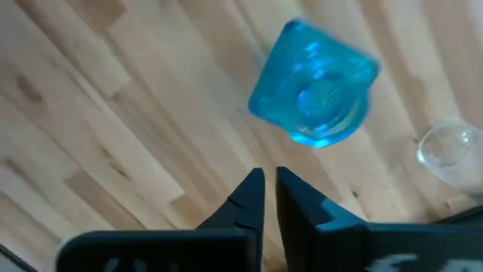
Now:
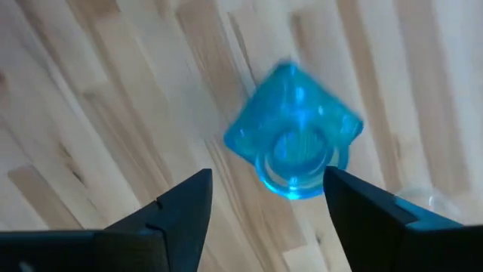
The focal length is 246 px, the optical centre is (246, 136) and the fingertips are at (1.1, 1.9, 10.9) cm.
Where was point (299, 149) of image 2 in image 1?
[321, 100]
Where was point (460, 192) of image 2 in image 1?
out of view
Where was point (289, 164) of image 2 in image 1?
[314, 115]
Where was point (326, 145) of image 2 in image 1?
[346, 92]
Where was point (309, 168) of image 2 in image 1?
[334, 116]
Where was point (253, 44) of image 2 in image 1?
[258, 14]
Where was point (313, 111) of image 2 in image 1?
[327, 63]
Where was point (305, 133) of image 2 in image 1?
[323, 84]
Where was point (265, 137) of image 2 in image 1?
[286, 96]
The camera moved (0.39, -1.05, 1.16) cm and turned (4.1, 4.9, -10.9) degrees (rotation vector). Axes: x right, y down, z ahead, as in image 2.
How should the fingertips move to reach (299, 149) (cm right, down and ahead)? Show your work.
In image 1: (321, 100)
Lens distortion: small
Without the rotation = (321, 100) rotated by (-4.1, -4.9, 10.9) degrees = (302, 131)
Disparity in y = 131 - 149 = -18 px
Pixels from centre = 131 - 136 = -5 px
Depth = (focal length * move down - pixels from centre * move ahead) / disparity = (246 * (-1.05) - (-5) * 1.16) / (-18) = (-258.3 - (-5.8)) / (-18) = -252.5 / (-18) = 14.0 cm
Right of the camera = (x - centre x) * depth / focal length = (299 - 246) * 14.0 / 246 = 3.0 cm
Down from the camera = (y - centre y) * depth / focal length = (149 - 136) * 14.0 / 246 = 0.7 cm
Offset = (right, down, depth) - fingertips = (3.0, 0.7, 14.0) - (1.1, 1.9, 10.9) = (1.9, -1.2, 3.1) cm
Is that point where the fingertips would close? no
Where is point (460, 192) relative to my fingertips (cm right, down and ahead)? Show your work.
In image 1: out of view, so can't triangulate
Depth ~ 25.8 cm
Right of the camera ~ 22.8 cm
Down from the camera ~ 6.0 cm
Offset = (right, down, depth) - fingertips = (22.8, 6.0, 25.8) - (1.1, 1.9, 10.9) = (21.7, 4.1, 14.9) cm
Is that point where the fingertips would close? no
